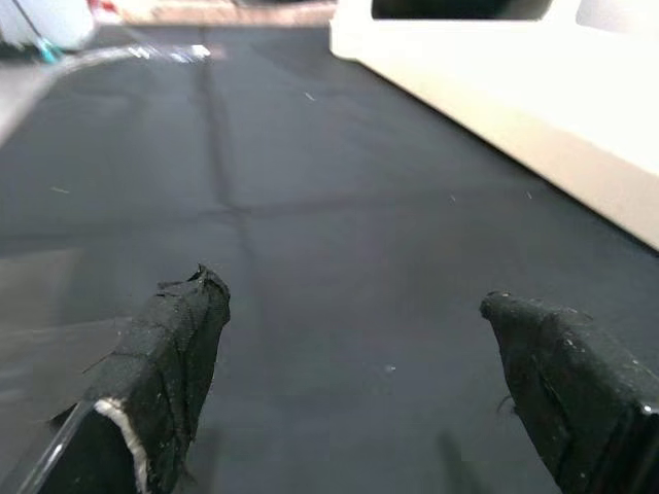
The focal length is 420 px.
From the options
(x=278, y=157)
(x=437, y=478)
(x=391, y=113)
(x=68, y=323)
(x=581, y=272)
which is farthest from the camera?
(x=391, y=113)

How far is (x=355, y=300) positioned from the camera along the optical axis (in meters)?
0.216

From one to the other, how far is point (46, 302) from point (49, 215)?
0.074 m

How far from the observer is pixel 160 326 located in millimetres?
73

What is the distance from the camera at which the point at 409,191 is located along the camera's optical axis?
30.3 cm

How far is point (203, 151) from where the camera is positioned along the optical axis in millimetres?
327

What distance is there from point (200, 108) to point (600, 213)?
0.343 metres

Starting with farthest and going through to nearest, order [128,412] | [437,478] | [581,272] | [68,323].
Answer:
[581,272] > [68,323] > [437,478] > [128,412]

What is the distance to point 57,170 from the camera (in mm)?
291

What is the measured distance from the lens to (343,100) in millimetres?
434

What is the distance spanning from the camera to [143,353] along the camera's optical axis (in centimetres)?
6.6

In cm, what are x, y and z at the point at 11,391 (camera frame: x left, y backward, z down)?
(12.7, -16.5, 5.8)

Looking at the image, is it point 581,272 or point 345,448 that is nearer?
point 345,448

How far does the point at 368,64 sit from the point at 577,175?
29.7 cm

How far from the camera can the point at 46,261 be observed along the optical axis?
0.222 m

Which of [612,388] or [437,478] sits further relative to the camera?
[437,478]

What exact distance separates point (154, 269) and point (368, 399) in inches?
5.16

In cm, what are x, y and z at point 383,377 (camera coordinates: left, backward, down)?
(-2.2, -18.1, 5.7)

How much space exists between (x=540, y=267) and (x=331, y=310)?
0.129 meters

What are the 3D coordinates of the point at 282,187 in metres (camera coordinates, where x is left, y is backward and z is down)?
(0.036, -0.296, -0.040)

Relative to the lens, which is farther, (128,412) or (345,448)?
(345,448)

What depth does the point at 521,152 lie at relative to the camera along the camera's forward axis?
34.2cm

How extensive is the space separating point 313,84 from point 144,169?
23.4 centimetres
